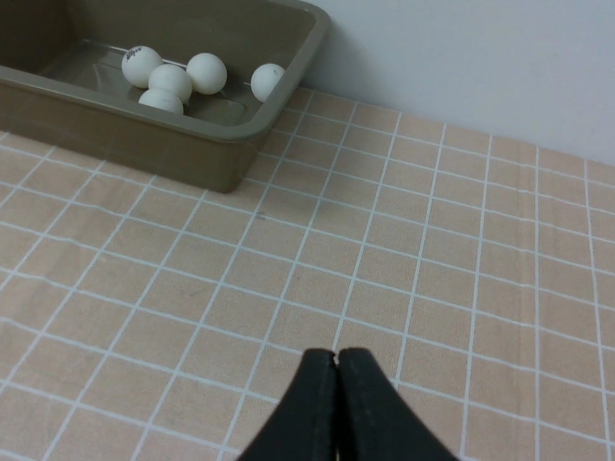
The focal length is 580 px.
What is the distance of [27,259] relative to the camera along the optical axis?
43.5 centimetres

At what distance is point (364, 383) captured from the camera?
0.320 ft

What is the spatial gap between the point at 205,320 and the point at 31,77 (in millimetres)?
226

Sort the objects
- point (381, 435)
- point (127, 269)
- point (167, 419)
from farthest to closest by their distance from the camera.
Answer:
point (127, 269), point (167, 419), point (381, 435)

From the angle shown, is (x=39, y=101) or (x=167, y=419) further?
(x=39, y=101)

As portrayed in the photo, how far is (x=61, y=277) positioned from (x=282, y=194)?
18.9cm

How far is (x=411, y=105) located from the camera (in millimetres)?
611

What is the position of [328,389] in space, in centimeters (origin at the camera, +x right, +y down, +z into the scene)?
(0.3, 2.6, 9.6)

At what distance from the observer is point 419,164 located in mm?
558

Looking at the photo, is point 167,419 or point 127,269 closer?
point 167,419

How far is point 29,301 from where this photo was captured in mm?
411

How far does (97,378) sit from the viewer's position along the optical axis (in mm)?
376

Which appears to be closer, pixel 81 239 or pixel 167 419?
pixel 167 419

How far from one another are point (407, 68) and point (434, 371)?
0.318 metres

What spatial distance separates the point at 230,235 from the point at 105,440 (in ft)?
0.597

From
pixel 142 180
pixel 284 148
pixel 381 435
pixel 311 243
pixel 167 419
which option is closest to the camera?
pixel 381 435

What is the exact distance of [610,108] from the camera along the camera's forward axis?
0.547 metres

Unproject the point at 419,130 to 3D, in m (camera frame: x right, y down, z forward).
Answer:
(0.114, -0.103, 0.594)

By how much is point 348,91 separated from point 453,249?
22.8cm

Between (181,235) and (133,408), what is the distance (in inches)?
5.85

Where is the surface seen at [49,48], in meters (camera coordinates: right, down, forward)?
(-0.262, -0.185, 0.601)

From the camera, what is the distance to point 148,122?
0.440 meters

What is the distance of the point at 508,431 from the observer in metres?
0.376
